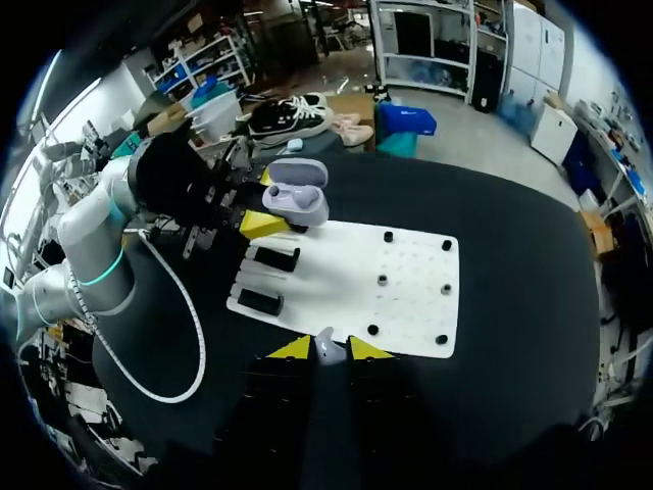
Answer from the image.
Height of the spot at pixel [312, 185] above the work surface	6 inches
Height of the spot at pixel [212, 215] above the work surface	5 inches
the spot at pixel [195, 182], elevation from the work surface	6 inches
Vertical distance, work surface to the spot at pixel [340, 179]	0 inches
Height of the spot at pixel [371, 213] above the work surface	0 inches
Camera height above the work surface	10 inches
